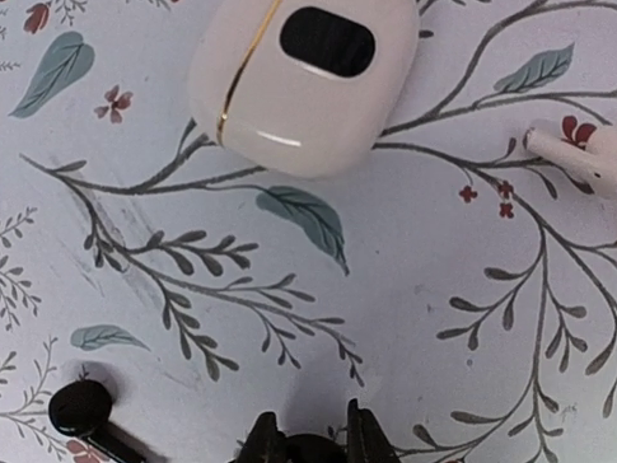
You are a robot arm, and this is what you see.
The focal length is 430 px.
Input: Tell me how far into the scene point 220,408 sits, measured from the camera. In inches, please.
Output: 4.1 inches
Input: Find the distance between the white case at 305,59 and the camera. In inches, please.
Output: 3.1 inches
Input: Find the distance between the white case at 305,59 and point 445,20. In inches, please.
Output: 1.9 inches
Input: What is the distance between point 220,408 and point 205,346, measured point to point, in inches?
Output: 0.7 inches
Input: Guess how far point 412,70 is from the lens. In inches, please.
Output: 4.0 inches
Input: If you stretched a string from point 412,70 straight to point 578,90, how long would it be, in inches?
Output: 1.8 inches
